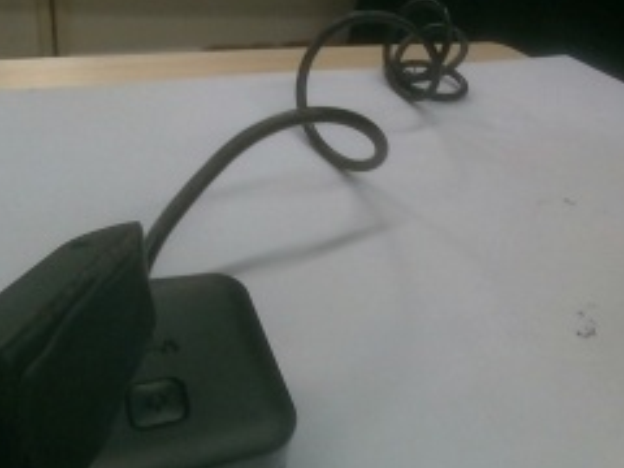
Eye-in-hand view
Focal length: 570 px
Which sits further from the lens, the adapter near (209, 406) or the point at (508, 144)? The point at (508, 144).
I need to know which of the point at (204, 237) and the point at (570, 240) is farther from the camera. The point at (570, 240).
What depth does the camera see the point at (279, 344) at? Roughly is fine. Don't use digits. Twenty-three centimetres.
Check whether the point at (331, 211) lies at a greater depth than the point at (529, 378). Yep.
